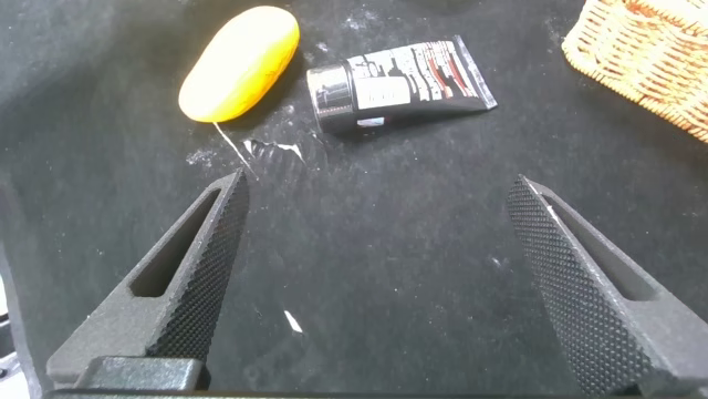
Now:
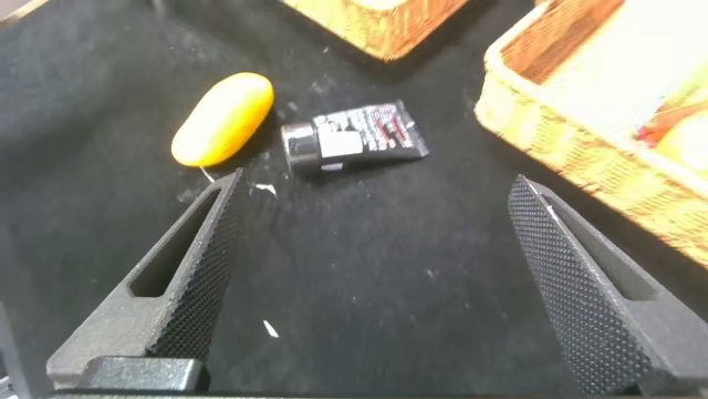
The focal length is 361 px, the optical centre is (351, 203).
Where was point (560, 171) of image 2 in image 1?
[690, 128]
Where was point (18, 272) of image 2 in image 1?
[24, 239]
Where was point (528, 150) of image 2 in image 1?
[642, 98]
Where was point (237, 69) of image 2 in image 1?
[257, 3]
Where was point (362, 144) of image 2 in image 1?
[410, 92]
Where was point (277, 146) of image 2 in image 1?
[303, 97]
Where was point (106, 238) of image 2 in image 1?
[112, 205]
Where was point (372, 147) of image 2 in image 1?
[423, 97]
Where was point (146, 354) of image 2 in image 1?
on the gripper
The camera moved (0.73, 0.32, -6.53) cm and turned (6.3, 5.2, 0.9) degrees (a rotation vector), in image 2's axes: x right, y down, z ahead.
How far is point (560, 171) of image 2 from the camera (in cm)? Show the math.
Same point in image 1: (690, 128)
Lens distortion: small
Corrected for the turn = (690, 128) rotated by (-6.3, -5.2, -0.9) degrees = (628, 168)
Parallax in x = 628 - 560 = 68 px
Pixels from centre = 628 - 351 = 277 px
Depth = (focal length × move right - pixels from centre × move ahead) / parallax = (361 × 0.73 - 277 × (-6.53)) / 68 = (263.53 - (-1808.81)) / 68 = 2072.34 / 68 = 30.5 cm
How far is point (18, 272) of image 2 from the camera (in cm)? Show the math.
Same point in image 1: (24, 239)
Lens distortion: small
Corrected for the turn = (24, 239) rotated by (-6.3, -5.2, -0.9) degrees = (-48, 291)
Parallax in x = -48 - 18 = -66 px
Pixels from centre = -48 - 351 = -399 px
Depth = (focal length × move right - pixels from centre × move ahead) / parallax = (361 × 0.73 - (-399) × (-6.53)) / (-66) = (263.53 - 2605.47) / (-66) = -2341.94 / (-66) = 35.5 cm
